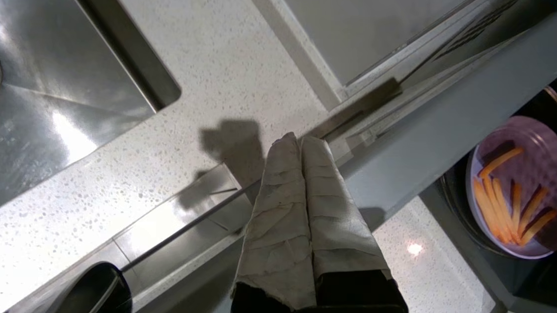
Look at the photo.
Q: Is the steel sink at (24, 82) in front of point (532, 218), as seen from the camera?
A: yep
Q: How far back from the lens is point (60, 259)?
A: Estimated at 36.0 centimetres.
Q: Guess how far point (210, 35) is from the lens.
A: I'd estimate 44.4 centimetres.
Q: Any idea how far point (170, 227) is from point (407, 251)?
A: Somewhere around 34.9 centimetres.
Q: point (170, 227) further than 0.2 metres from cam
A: yep
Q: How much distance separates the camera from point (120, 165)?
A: Roughly 39.5 centimetres.
